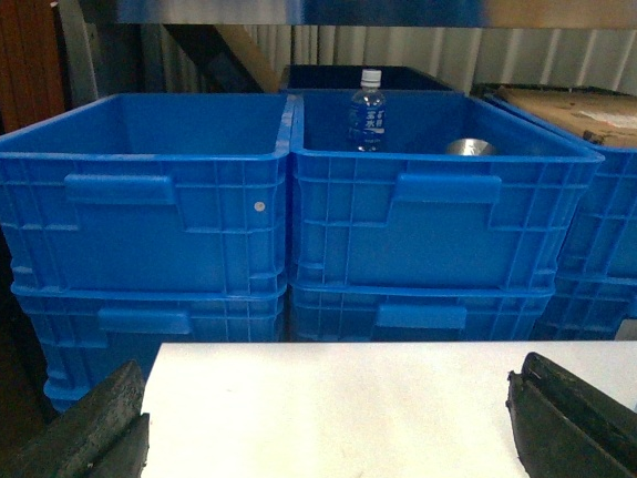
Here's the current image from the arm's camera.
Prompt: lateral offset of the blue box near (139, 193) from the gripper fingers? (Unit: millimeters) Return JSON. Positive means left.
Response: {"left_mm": 148}

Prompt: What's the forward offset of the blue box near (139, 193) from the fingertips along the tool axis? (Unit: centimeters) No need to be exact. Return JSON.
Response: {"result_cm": 32}

